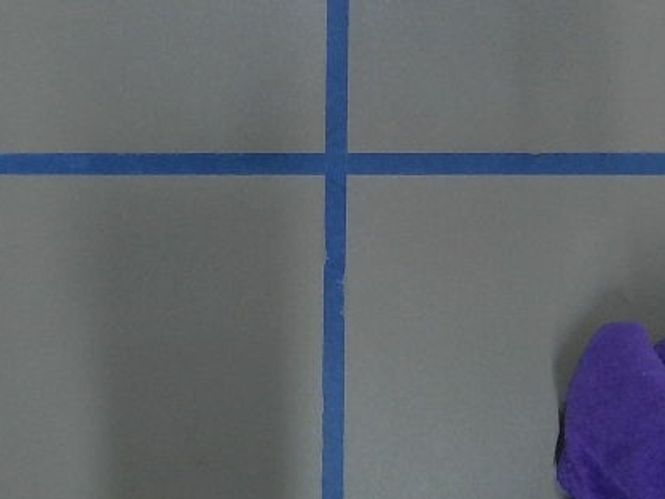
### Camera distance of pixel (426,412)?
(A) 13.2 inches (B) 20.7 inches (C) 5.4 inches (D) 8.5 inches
A

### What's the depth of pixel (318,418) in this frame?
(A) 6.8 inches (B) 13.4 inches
B

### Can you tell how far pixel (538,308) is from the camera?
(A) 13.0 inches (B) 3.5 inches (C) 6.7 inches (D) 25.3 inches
A

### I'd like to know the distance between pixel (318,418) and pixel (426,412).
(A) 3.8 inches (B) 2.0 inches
B

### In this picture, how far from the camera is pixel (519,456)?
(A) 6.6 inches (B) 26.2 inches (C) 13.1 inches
C

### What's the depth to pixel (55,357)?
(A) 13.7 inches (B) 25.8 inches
A

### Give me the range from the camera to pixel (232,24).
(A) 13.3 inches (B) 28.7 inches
A

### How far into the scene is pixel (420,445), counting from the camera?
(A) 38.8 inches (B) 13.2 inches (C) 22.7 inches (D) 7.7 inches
B

